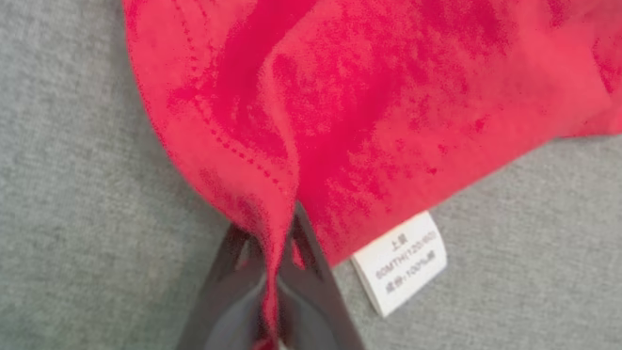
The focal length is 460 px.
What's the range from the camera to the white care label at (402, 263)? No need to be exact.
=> 127 mm
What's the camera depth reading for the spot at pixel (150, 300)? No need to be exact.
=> 97 mm
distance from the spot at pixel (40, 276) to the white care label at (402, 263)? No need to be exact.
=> 88 mm
